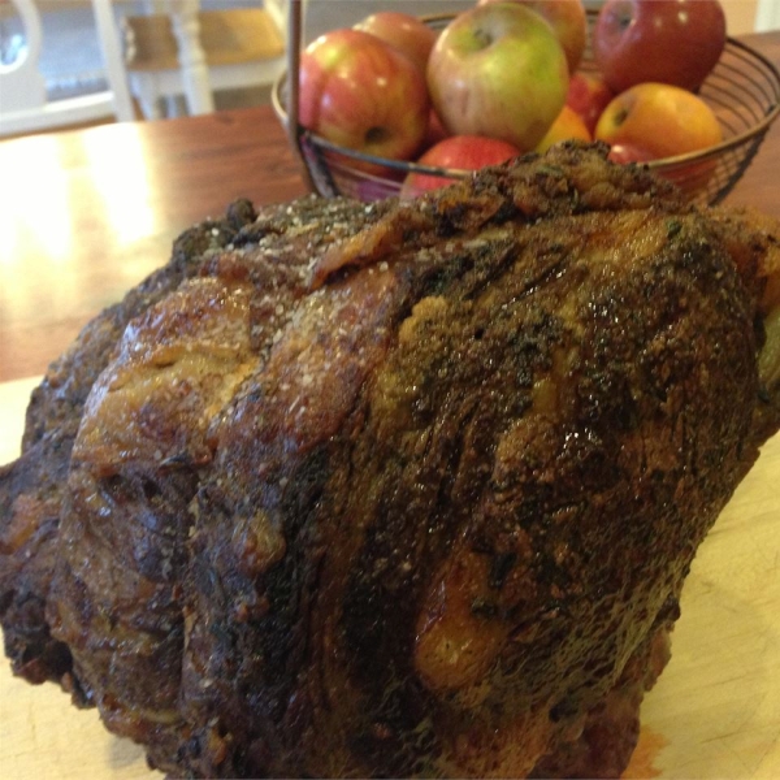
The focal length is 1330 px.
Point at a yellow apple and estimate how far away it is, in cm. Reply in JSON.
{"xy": [659, 121], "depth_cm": 75.8}
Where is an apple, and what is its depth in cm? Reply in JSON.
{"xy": [363, 95], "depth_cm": 73.8}
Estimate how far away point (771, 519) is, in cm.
63.3
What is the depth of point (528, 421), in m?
0.47
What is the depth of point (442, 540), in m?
0.47
